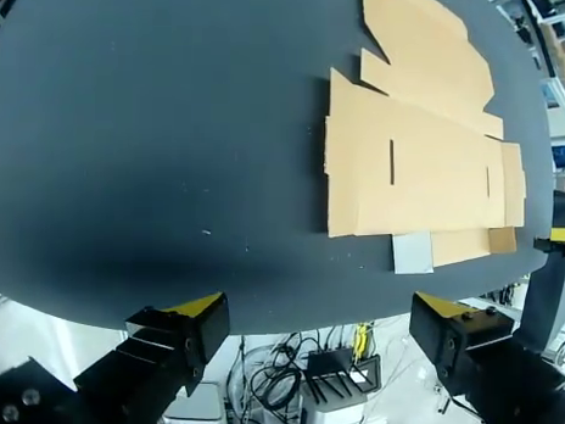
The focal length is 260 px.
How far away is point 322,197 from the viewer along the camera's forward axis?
0.208 m

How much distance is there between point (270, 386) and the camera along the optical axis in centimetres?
84.3

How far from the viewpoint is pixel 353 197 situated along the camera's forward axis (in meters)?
0.214

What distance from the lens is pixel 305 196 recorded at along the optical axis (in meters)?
0.204

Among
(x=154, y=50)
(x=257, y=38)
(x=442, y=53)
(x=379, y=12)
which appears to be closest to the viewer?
(x=154, y=50)

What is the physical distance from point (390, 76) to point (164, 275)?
0.281 meters

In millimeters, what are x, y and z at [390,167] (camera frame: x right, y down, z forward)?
(102, -43, 227)

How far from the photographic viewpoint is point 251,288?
0.637ft

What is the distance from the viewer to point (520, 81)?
339mm

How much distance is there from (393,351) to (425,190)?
130.4cm

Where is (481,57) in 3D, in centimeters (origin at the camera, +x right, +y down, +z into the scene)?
(33.4, -27.4, 28.2)

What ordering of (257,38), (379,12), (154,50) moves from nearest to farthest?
(154,50) < (257,38) < (379,12)

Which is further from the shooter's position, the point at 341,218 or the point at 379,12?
the point at 379,12

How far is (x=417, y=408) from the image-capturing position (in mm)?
1296

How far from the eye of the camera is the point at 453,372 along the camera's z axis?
0.061 meters

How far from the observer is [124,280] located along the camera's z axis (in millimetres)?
166

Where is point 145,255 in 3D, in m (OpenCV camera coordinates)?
(-0.104, 0.032, 0.171)

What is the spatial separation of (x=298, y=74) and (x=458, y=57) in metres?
0.274

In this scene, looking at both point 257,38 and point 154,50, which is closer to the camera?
point 154,50

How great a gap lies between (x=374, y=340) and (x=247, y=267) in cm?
121.4

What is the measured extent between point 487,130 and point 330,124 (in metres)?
0.291

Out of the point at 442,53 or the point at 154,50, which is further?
the point at 442,53

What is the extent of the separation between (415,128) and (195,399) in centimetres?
98.9
